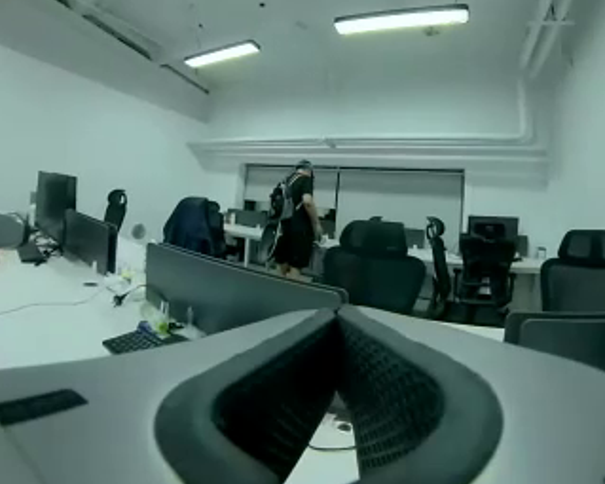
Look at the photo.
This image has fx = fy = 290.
How far is point x=251, y=171 from where the picture was taken, in m? Tell me briefly. The camera depth at point x=251, y=171 is 4.85 metres.
Say which is nearer to the lens: point x=272, y=23 or point x=378, y=112. Answer in a sentence. Of point x=272, y=23 and point x=378, y=112, the one in front from the camera's view is point x=272, y=23.
Find the distance between point x=145, y=137 and point x=378, y=112. In m, please. Answer in a sentence. In the real scene, point x=145, y=137 and point x=378, y=112 are separated by 3.52 metres, point to point.
From the camera's point of view, which is nearer: point x=558, y=25 or point x=234, y=200? Answer in a sentence. Between point x=558, y=25 and point x=234, y=200, the one closer to the camera is point x=558, y=25.
